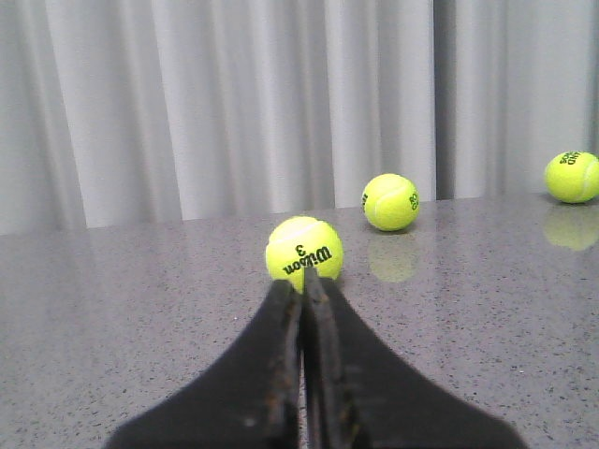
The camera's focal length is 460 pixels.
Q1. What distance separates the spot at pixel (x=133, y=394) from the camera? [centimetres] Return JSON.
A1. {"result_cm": 28.7}

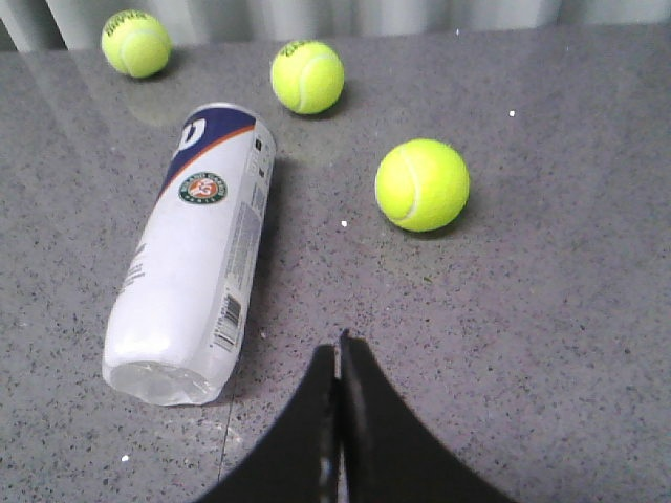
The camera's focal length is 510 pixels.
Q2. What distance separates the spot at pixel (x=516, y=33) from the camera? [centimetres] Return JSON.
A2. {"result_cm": 59.4}

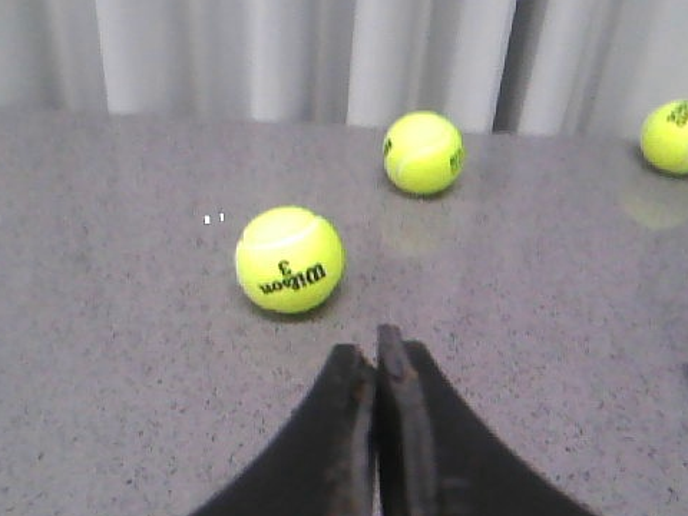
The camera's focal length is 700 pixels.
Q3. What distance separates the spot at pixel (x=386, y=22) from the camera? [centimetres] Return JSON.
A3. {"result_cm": 62.9}

